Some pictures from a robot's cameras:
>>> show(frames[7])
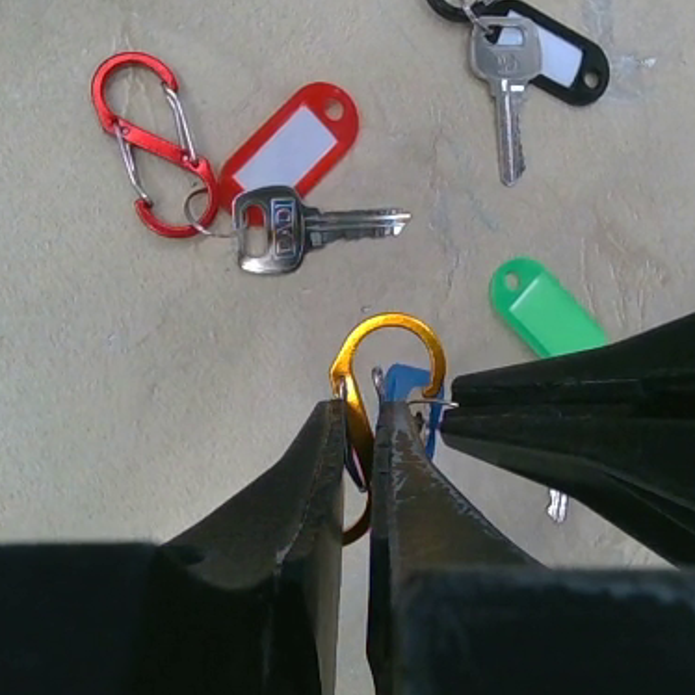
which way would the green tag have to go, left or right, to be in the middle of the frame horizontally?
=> left
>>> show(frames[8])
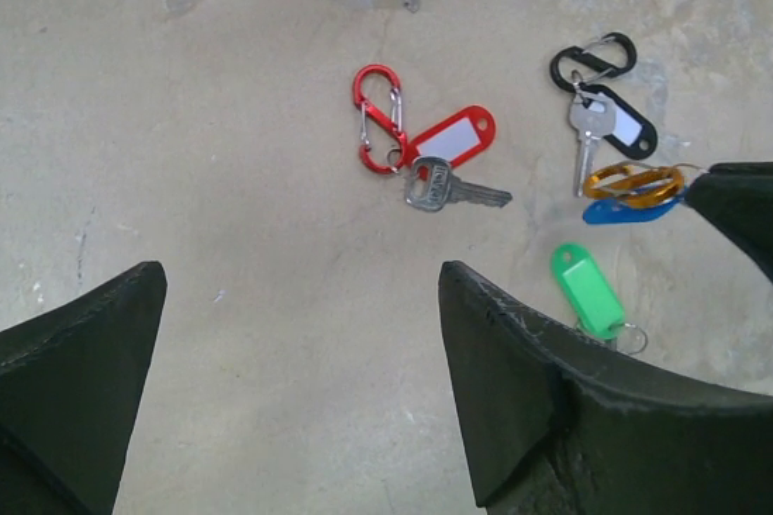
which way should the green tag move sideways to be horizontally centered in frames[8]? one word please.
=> left
